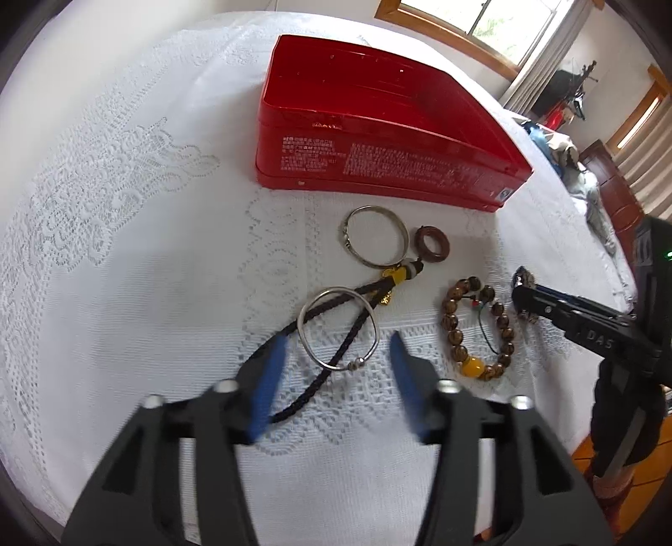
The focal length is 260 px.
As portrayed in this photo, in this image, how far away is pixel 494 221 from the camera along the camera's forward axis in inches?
9.15

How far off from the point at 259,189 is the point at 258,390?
0.489 feet

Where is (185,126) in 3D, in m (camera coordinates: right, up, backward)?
(-0.151, 0.151, -0.193)

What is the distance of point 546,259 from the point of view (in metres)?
0.234

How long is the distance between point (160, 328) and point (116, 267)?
0.060m

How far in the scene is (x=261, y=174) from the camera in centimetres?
17.1

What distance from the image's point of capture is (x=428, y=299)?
0.170 metres

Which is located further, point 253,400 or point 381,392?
point 381,392

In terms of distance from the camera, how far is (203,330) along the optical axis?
0.422 feet

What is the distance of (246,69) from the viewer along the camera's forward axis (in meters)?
0.266

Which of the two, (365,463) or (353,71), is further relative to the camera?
(353,71)

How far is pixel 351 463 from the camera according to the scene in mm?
115

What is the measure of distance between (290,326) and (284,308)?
12mm

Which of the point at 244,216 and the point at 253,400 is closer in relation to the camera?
the point at 253,400

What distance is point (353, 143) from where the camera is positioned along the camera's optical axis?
0.151 metres

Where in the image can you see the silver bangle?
(338, 330)

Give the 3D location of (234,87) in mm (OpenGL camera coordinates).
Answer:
(-127, 235, -237)

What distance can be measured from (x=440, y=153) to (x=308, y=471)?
0.220 metres
